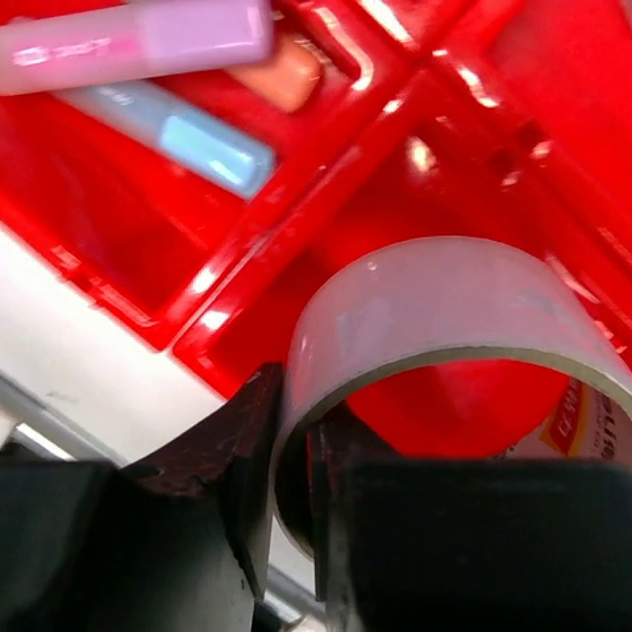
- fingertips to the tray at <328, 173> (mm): 60
